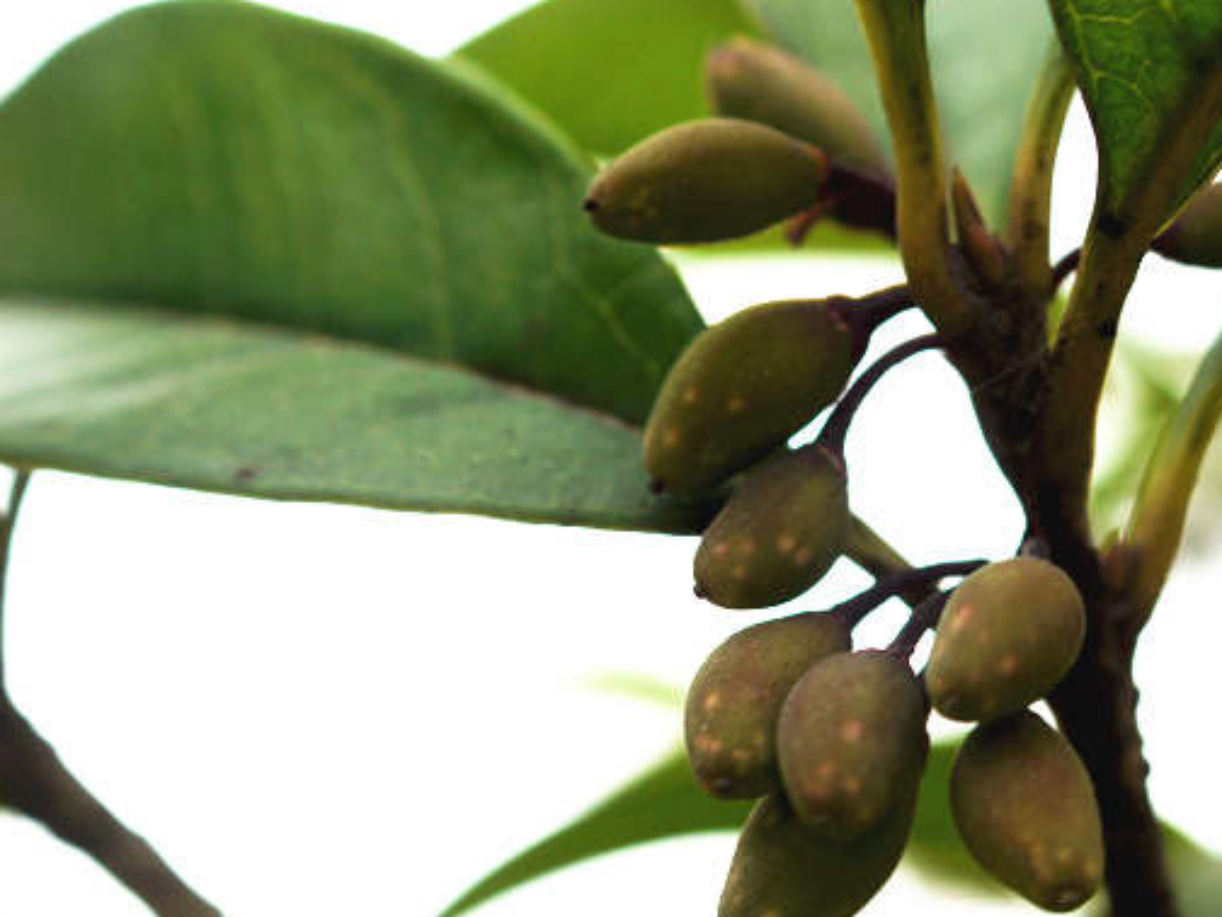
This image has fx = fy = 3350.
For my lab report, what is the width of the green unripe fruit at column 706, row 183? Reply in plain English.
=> Close to 0.7 cm.
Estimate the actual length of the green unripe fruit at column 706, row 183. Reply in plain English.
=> I'd say 1.4 cm.
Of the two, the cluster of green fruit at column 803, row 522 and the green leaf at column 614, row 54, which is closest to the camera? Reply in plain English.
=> The cluster of green fruit is nearer.
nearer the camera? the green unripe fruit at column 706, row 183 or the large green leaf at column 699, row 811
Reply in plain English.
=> Closer: the green unripe fruit
